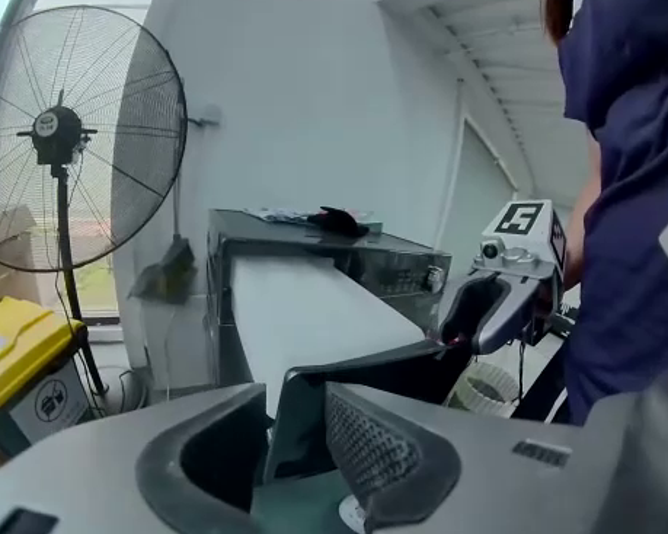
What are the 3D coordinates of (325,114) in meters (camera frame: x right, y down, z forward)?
(-0.023, -0.828, 1.070)

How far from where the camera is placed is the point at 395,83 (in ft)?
4.263

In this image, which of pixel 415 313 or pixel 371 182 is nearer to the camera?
pixel 415 313

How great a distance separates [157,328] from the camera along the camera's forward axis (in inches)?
26.78

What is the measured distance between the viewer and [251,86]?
797 millimetres

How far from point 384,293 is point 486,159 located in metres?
3.068

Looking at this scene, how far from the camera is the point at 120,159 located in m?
0.553

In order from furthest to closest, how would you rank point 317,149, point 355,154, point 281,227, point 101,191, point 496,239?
1. point 355,154
2. point 317,149
3. point 101,191
4. point 281,227
5. point 496,239

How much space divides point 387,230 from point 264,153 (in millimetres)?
1040

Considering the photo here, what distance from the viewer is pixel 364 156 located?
4.332 ft

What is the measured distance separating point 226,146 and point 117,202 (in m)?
0.516

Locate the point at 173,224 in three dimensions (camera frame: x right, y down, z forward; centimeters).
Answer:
(-65.1, -18.3, 75.4)

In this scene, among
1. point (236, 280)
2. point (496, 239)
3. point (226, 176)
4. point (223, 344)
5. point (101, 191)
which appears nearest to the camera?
point (496, 239)

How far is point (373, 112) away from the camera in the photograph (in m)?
1.262

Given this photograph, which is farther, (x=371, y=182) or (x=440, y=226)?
(x=440, y=226)

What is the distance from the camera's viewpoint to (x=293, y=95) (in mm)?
932

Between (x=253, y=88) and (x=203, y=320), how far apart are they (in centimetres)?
106.8

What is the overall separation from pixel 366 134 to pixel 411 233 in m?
0.879

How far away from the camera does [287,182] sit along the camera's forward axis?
106.3 cm

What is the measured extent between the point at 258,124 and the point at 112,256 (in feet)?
2.874

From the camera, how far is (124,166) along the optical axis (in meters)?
0.572

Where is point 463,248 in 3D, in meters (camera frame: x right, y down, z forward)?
(1.557, -0.232, 2.534)

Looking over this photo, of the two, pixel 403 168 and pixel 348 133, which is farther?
pixel 403 168
